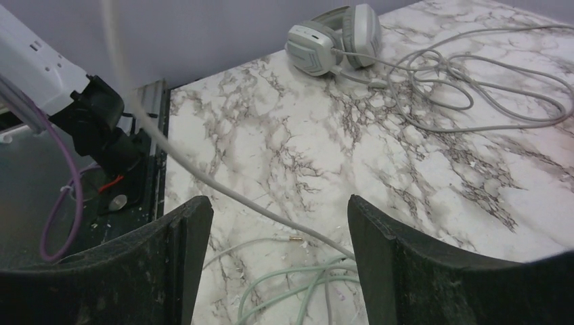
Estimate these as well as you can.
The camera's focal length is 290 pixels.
The camera sees pixel column 345, row 107 at a depth of 47.7 centimeters.
The camera sees pixel column 317, row 307 at a depth of 28.5 centimeters.
The camera sees pixel column 355, row 68 at a depth of 54.3 centimeters.
The camera sees pixel column 40, row 206 at a depth of 49.0 centimeters.
The camera sees pixel column 301, row 66 at a depth of 53.9 centimeters.
The camera sees pixel column 233, row 169 at a depth of 44.3 centimeters.
The range from the camera to pixel column 426, row 302 is 6.4 centimeters.
